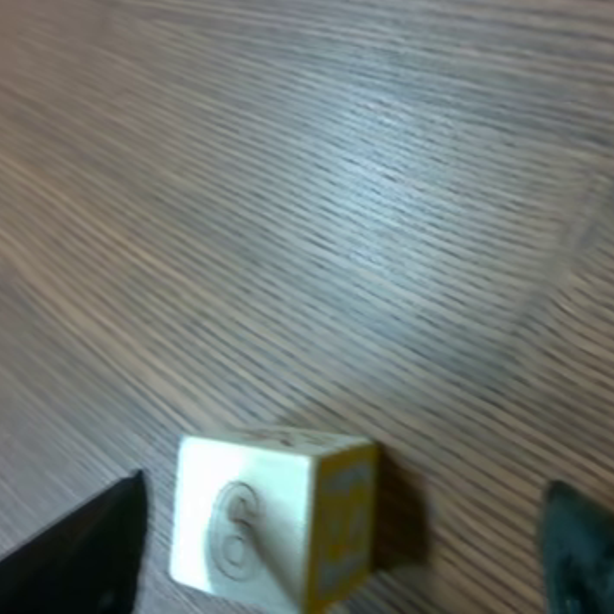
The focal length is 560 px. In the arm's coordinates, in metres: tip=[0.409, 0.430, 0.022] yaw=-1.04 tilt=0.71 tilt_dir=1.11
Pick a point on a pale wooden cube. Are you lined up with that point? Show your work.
Pale wooden cube: at (255, 530)
Where the gripper would land if lowered straight down: (402, 480)
Offset right in the picture ≈ -0.019 m
Offset up in the picture ≈ -0.006 m
Picture right, in the arm's axes = (cos(yaw), sin(yaw)) = (cos(-1.04), sin(-1.04)) = (0.506, -0.862)
Picture up, in the arm's axes = (-sin(yaw), cos(yaw)) = (0.862, 0.506)
Move = offset right × picture right + offset up × picture up = -0.019 × (0.506, -0.862) + (-0.006) × (0.862, 0.506) = (-0.015, 0.013) m
Goal = tip + move = (0.409, 0.430) + (-0.015, 0.013) = (0.394, 0.443) m
Distance to move = √((-0.015)² + 0.013²) = 0.01985 m
Lined up (within 0.02 m)? 0.01985 < 0.02, so yes
